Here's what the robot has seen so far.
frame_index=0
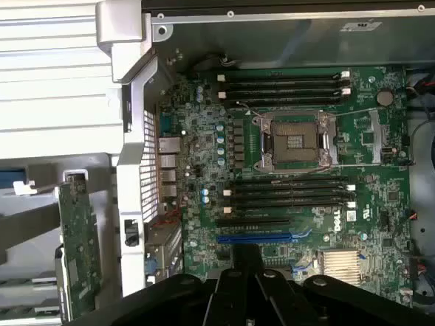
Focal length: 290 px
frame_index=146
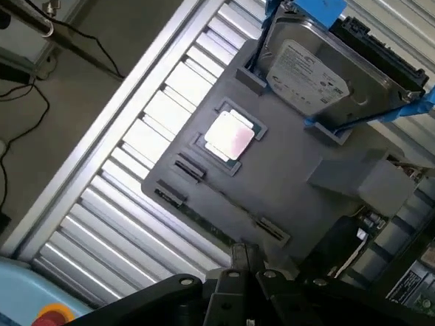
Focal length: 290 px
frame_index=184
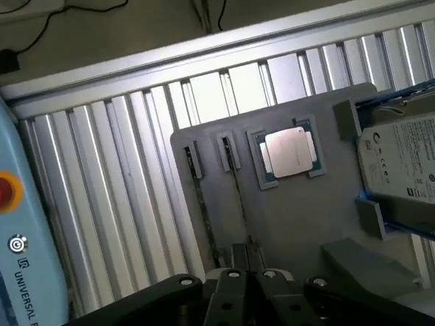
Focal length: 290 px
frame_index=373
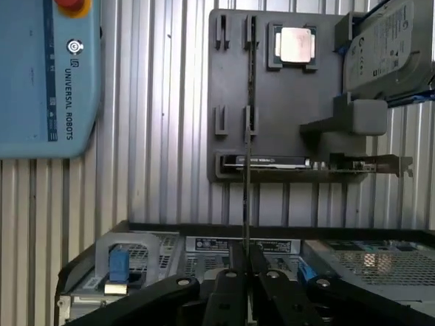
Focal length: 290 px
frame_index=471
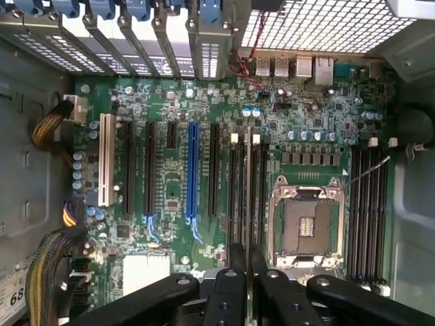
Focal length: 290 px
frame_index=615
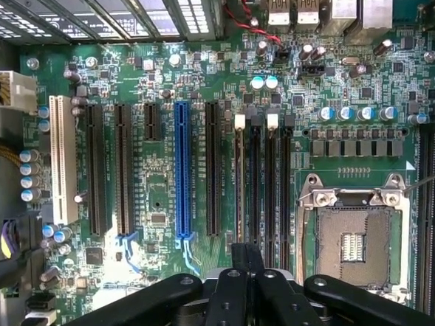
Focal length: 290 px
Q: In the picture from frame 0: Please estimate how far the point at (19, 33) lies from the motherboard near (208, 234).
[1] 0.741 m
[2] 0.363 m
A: 2
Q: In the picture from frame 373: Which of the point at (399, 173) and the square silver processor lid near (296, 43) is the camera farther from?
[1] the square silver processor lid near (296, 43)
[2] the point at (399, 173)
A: 1
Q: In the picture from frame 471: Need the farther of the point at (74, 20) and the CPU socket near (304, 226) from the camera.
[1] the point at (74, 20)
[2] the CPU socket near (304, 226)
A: 2
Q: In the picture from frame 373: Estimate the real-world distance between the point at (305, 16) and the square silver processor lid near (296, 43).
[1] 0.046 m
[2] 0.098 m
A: 1
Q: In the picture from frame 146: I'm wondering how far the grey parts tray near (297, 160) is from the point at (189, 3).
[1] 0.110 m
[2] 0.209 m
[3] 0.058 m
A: 2
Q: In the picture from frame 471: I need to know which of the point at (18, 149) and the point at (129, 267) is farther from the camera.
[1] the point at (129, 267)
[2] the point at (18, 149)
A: 1
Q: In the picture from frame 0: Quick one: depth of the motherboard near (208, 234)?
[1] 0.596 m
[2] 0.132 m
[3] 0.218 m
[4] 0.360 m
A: 4
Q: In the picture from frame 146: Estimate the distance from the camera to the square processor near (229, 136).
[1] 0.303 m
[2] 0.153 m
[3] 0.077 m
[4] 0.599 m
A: 1
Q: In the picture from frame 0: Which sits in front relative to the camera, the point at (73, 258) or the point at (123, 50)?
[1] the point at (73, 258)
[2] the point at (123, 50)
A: 2
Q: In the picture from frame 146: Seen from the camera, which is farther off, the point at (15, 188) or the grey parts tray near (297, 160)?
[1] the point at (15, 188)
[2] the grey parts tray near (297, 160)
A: 1
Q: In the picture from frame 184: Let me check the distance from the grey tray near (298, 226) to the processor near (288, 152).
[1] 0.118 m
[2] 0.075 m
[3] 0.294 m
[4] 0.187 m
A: 2
